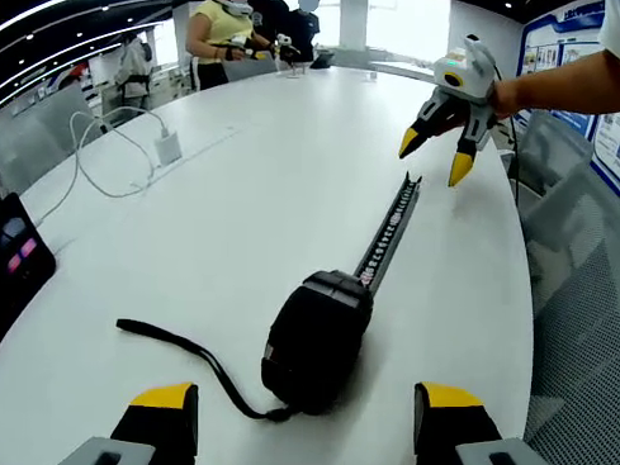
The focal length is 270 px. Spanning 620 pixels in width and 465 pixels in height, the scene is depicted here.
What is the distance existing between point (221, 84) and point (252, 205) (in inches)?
49.38

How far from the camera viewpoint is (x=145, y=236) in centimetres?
30.9

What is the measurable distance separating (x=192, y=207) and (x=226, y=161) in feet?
0.461

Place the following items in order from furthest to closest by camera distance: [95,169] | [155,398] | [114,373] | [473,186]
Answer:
[95,169] > [473,186] > [114,373] > [155,398]

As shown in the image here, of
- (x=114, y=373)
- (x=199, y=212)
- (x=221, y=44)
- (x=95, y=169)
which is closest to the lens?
(x=114, y=373)

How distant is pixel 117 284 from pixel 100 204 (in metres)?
0.231

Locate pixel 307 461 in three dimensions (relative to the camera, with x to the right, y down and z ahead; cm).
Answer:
(-0.3, 15.5, 13.3)

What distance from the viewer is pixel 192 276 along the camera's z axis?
260 millimetres

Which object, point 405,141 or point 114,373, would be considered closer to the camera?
point 114,373

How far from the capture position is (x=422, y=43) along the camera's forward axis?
11.495 ft

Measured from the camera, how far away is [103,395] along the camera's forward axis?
154 millimetres

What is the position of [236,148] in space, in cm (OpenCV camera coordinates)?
(-14.4, -16.7, 49.8)

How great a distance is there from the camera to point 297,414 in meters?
0.160

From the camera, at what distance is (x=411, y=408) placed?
0.163m

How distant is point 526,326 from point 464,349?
94 mm

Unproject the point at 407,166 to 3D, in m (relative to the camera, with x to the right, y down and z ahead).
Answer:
(0.173, -0.121, 0.449)

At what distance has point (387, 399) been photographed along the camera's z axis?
0.556 feet

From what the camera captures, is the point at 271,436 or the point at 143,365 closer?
the point at 271,436

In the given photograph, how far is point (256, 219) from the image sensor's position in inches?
12.89

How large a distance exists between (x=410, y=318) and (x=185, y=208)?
0.316 metres

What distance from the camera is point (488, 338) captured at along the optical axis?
0.662ft

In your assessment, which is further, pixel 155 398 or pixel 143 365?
pixel 143 365

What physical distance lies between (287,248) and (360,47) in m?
5.119
